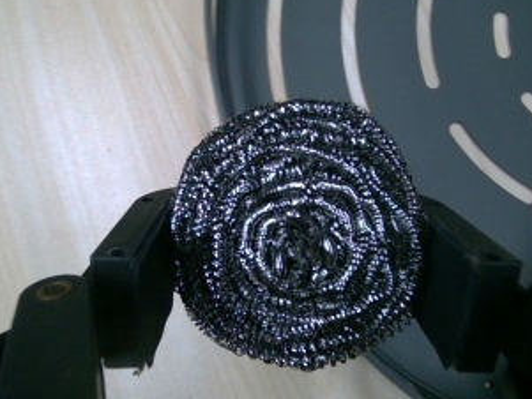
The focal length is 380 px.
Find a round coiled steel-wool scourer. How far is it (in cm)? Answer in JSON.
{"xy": [297, 218], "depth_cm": 6.9}
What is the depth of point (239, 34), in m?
0.205
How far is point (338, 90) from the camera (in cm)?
20.0
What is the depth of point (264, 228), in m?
0.070
